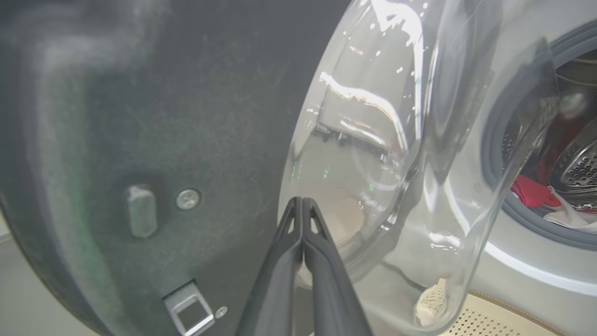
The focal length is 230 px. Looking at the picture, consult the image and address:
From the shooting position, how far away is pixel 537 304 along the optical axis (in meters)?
0.388

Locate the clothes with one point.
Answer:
[532,191]

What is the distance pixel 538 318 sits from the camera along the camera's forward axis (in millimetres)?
389

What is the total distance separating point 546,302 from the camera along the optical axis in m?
0.382

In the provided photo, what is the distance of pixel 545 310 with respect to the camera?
0.383 meters
